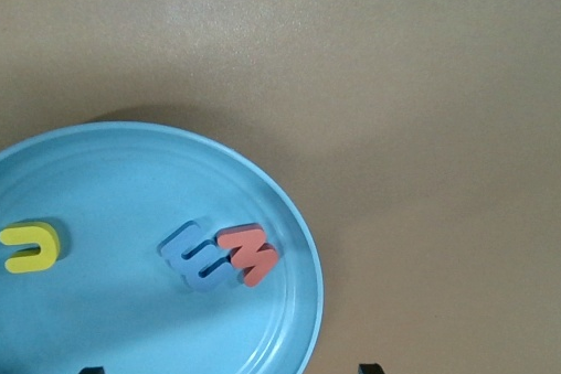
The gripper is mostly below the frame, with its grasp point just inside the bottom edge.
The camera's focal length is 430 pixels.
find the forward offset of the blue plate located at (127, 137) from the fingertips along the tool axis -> Around 4.0 cm
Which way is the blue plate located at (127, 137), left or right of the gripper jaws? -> Left
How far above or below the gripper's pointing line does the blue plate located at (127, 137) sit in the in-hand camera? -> 9.1 cm up
